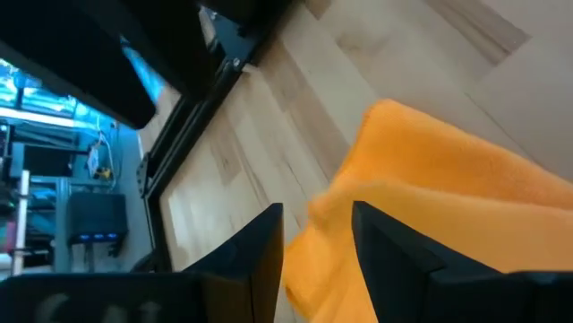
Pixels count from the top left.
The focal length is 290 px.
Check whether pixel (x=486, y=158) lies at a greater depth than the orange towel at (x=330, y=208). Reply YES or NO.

NO.

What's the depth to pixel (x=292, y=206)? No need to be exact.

It's about 29cm away.

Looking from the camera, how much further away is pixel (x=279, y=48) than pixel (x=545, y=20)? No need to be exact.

I'd say 16cm.

